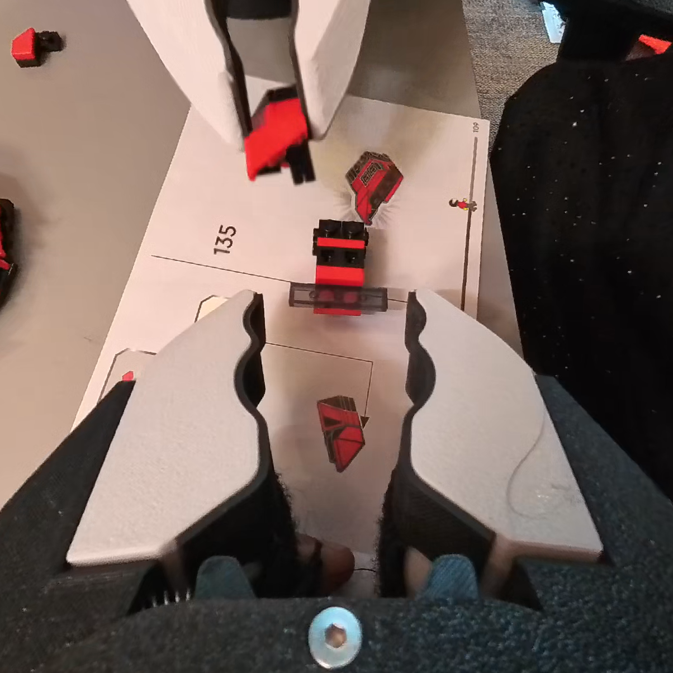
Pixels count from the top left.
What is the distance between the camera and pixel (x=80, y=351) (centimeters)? 15.2 centimeters
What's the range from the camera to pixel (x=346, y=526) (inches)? 5.5 inches
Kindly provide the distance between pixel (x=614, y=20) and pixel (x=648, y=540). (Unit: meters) 0.374 meters
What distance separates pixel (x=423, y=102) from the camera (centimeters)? 19.6 centimeters
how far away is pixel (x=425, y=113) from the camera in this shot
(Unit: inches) 7.6 inches
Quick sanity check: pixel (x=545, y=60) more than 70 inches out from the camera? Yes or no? no
